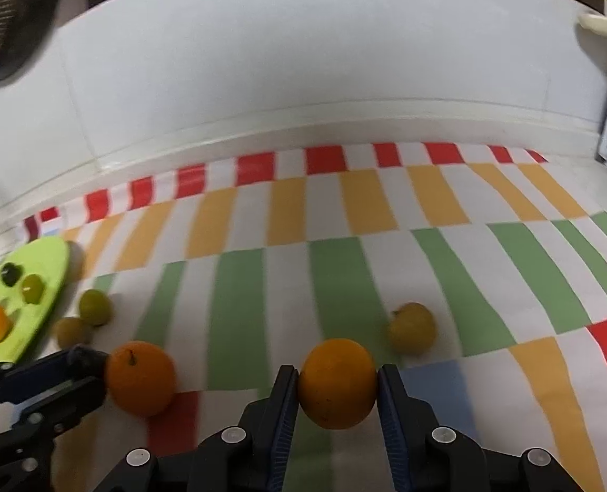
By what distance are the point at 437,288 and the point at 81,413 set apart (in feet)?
0.721

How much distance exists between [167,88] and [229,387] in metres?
0.309

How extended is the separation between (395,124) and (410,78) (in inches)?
2.33

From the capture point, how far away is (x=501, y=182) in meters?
0.287

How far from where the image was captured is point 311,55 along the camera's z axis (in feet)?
0.977

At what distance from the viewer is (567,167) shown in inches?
12.23

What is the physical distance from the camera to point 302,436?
13.2 cm

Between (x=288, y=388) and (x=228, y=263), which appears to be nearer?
(x=288, y=388)

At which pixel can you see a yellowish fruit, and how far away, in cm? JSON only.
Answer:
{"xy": [412, 328], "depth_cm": 14.9}

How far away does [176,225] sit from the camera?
29.0 centimetres

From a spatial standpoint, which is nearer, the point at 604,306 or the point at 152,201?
the point at 604,306

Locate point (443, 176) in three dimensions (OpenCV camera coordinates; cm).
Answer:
(13.8, -7.3, 30.1)

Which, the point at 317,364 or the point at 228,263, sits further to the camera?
the point at 228,263

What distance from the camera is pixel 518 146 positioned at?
1.124 ft

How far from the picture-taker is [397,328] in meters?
0.153

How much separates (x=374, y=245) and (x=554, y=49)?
37.6cm

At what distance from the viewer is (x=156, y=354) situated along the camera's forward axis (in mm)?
149

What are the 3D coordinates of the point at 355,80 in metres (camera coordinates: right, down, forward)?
(0.051, -0.182, 0.317)
